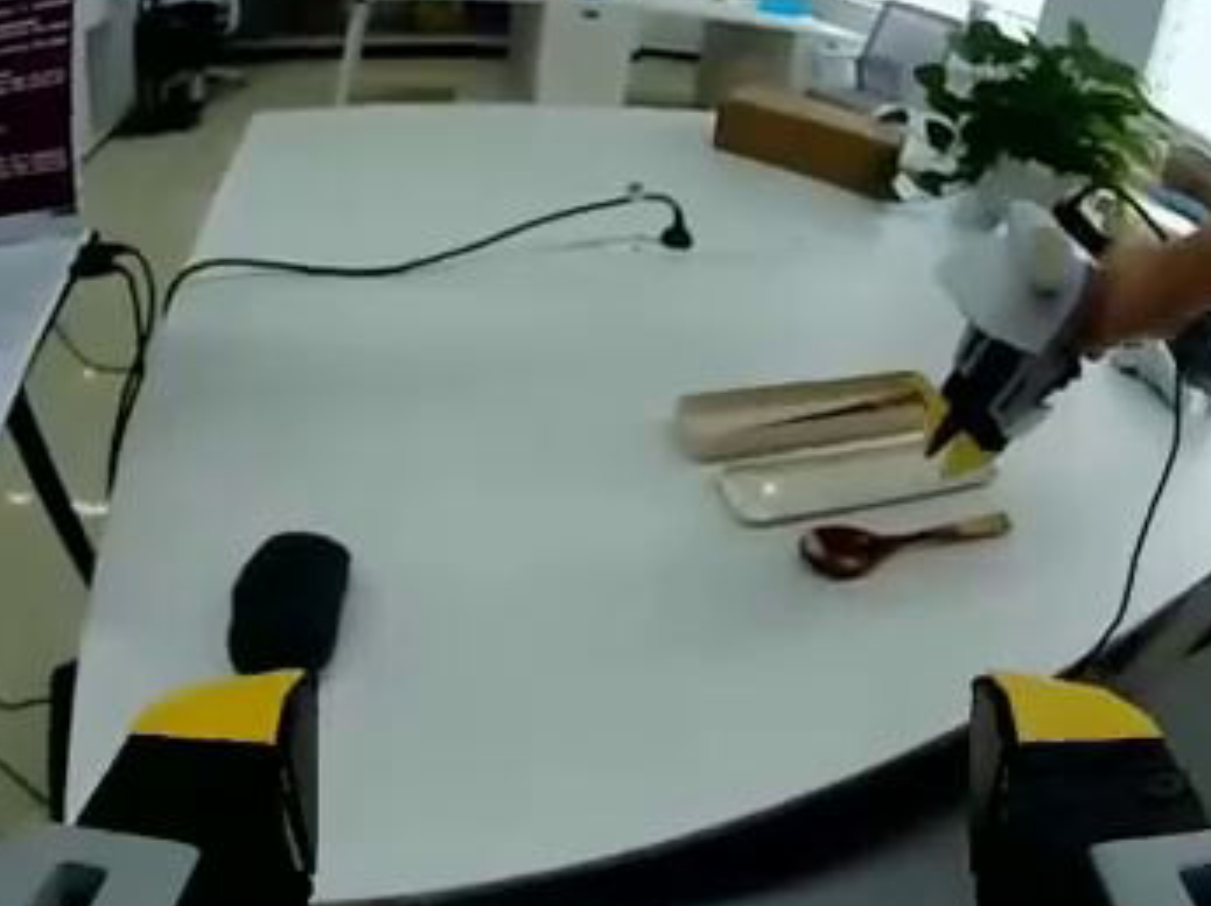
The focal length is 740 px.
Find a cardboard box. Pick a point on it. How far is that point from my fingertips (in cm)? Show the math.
Where the fingertips would meet: pixel (665, 632), depth ~ 12.4 cm
Cardboard box: pixel (813, 138), depth ~ 113.7 cm
Ahead = object depth - fingertip depth = 113.7 - 12.4 = 101.3 cm
Right of the fingertips ~ 21.6 cm
Down from the fingertips ~ -38.2 cm
Distance = sqrt(ahead**2 + right**2 + down**2) = sqrt(101.3**2 + 21.6**2 + (-38.2)**2) = 110.4 cm
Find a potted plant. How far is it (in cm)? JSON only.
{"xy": [1037, 120], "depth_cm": 105.0}
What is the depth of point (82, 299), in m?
2.00
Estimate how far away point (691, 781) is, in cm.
32.2
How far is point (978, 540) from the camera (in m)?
0.50
